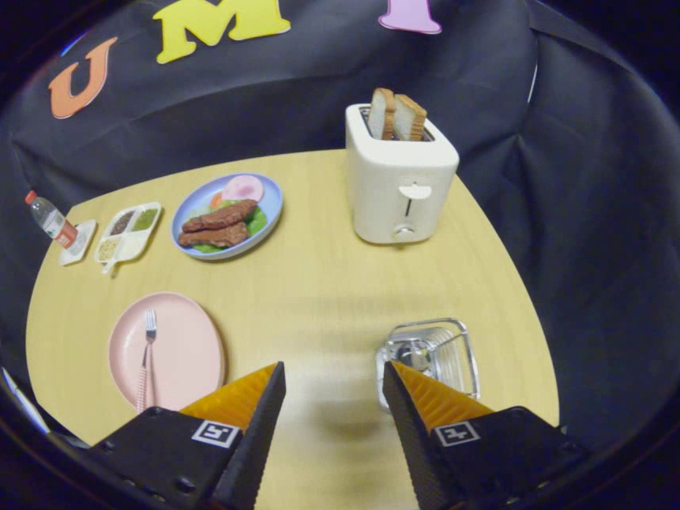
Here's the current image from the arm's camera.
Of the blue plate @ (269, 204) and the cream toaster @ (401, 177), the camera is closer to the cream toaster.
The distance between the lens and the wooden table @ (319, 283) is 0.344 m.
The fork @ (152, 328) has a depth from the camera of 0.282 m.
